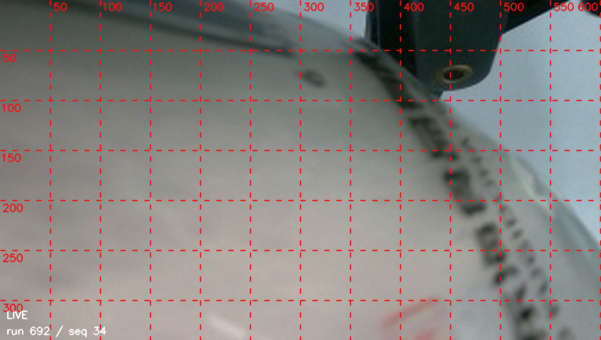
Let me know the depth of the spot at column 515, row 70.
It's roughly 6.8 inches from the lens.
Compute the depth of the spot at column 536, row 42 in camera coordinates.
Roughly 6.5 inches.
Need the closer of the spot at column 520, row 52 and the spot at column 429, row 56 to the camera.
The spot at column 429, row 56.
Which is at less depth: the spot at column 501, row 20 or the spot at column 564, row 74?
Looks like the spot at column 501, row 20.
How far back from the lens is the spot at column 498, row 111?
The depth is 7.2 inches.
